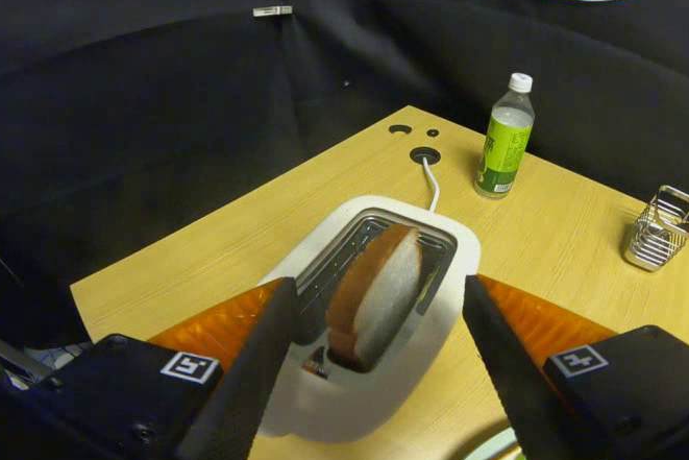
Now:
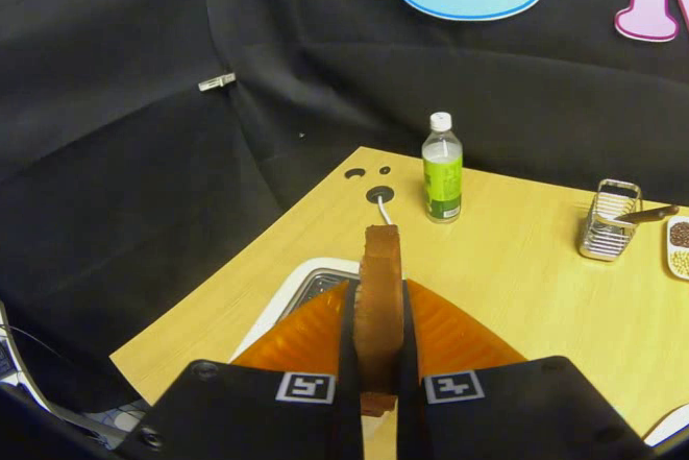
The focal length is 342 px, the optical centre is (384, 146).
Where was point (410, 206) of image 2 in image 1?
[456, 173]
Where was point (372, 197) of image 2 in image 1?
[416, 157]
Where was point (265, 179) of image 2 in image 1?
[296, 122]
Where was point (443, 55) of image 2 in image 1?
[524, 26]
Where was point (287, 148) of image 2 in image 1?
[327, 94]
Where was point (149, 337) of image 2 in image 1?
[120, 272]
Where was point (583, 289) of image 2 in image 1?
[622, 293]
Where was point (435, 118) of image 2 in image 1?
[516, 77]
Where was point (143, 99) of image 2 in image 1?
[190, 14]
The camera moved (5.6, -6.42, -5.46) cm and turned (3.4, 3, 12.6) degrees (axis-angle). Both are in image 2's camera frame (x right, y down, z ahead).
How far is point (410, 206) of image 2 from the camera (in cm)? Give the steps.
Match in image 1: (456, 173)
Lens distortion: too large to triangulate
Depth ~ 64.4 cm
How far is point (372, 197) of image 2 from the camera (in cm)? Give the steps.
Match in image 1: (416, 157)
Lens distortion: too large to triangulate
Depth ~ 68.4 cm
